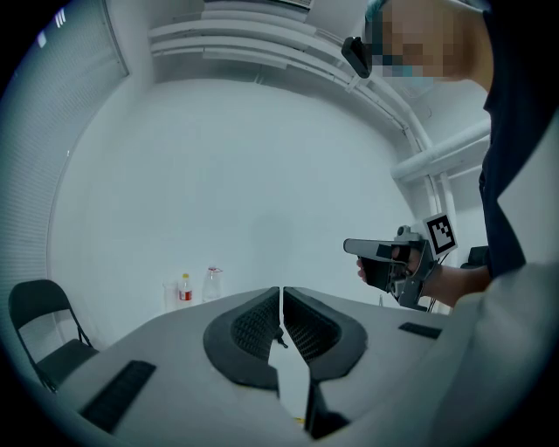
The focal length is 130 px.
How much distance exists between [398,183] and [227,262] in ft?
6.591

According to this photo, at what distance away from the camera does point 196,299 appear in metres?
0.556

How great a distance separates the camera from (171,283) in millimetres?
522

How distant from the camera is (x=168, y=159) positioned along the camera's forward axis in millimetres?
627

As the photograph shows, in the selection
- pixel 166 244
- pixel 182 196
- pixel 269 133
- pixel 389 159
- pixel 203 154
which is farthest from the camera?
pixel 389 159

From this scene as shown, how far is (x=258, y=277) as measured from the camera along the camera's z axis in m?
0.675

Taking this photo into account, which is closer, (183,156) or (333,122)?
(183,156)

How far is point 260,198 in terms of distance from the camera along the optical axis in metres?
0.750

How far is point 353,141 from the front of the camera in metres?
1.127

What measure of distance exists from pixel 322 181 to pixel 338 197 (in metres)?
0.170

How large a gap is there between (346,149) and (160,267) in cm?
163.4

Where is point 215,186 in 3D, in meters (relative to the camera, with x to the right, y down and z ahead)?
(-0.368, -0.209, 0.688)

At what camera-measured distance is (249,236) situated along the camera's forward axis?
697 mm

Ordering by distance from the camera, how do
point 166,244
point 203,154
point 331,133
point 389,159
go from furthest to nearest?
point 389,159 → point 331,133 → point 203,154 → point 166,244

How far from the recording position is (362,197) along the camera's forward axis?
100.5cm

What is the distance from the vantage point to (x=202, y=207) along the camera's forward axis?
0.649 m

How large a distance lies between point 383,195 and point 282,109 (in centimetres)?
126.5

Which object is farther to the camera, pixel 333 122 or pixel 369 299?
pixel 333 122

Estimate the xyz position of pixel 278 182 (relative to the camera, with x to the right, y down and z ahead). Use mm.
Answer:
(-13, -257, 800)

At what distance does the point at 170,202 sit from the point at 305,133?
1080mm

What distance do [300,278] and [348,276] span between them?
37.8 cm

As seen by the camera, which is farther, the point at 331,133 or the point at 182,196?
the point at 331,133

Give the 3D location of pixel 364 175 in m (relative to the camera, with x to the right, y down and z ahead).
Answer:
(0.787, -0.441, 1.070)
